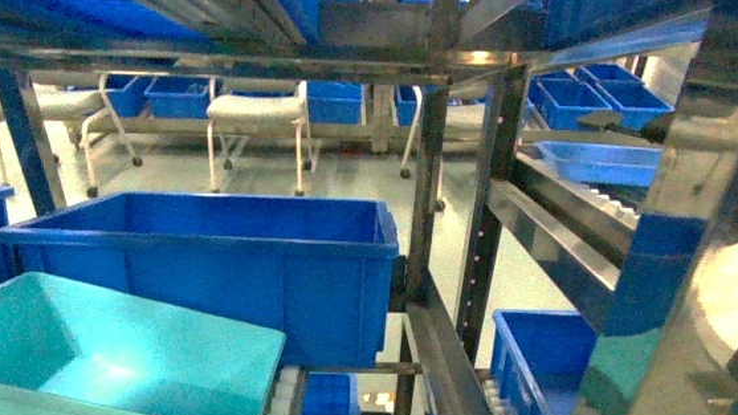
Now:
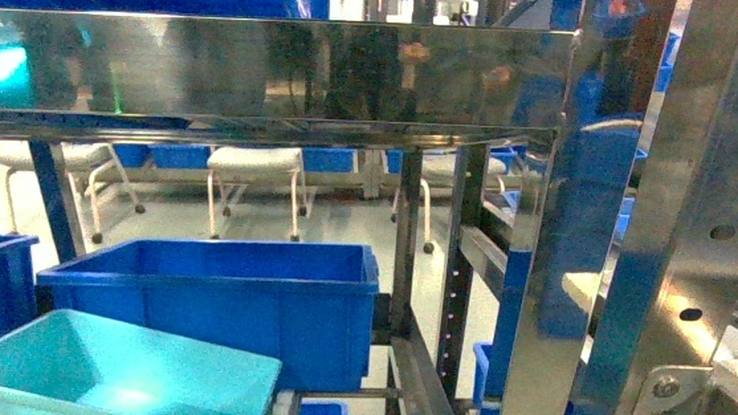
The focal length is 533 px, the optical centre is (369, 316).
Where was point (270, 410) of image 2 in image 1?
[273, 390]
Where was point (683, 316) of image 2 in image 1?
out of view
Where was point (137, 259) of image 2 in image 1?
[122, 214]
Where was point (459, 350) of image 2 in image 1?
[480, 318]
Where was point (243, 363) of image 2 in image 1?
[241, 336]
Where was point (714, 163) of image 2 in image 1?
out of view
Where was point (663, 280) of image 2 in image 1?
out of view
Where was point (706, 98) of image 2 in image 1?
out of view
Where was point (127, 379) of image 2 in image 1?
[110, 353]
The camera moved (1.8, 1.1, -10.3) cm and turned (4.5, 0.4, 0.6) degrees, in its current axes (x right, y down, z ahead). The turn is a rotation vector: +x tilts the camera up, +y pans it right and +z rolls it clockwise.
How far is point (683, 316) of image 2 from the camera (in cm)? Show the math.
In image 1: out of view, so can't triangulate
Estimated depth: about 30.8 cm
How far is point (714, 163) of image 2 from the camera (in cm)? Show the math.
In image 1: out of view, so can't triangulate
Estimated depth: about 26.6 cm
